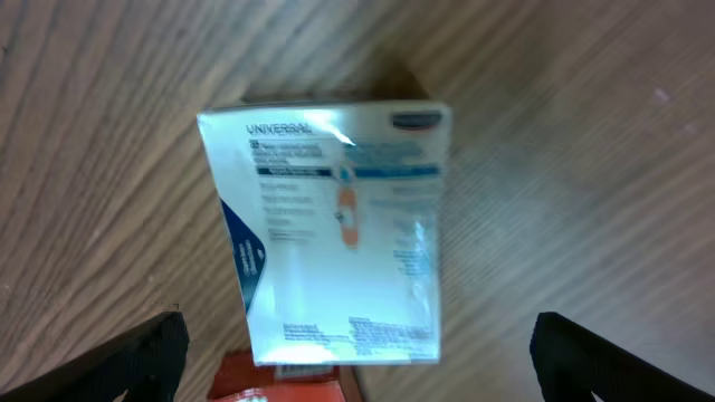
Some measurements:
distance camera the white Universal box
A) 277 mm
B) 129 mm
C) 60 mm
B

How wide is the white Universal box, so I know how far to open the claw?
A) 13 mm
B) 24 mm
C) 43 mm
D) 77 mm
D

